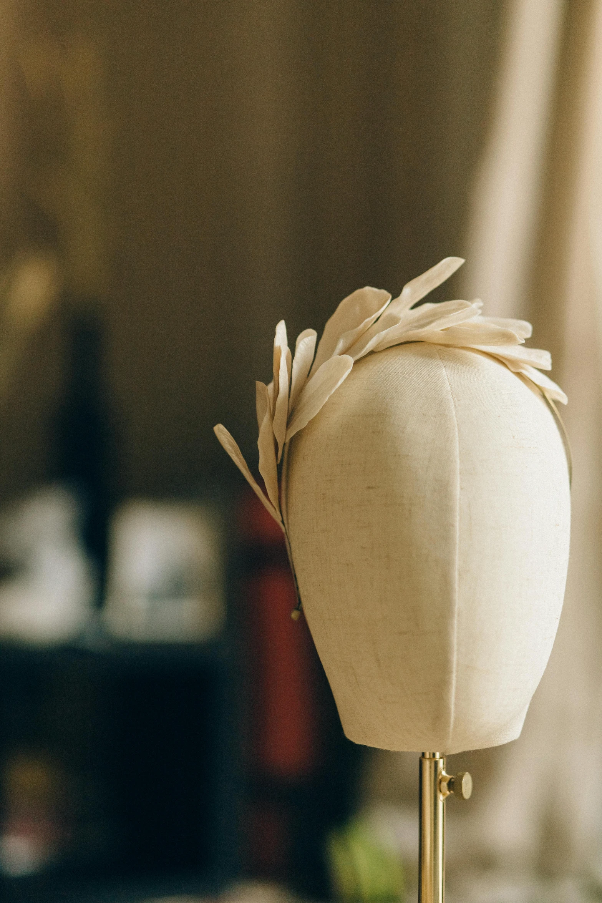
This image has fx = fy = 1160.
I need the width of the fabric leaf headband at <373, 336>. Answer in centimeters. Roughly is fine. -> Best guess: 20 cm.
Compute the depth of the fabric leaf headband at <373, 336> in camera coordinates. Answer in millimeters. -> That's 704 mm.
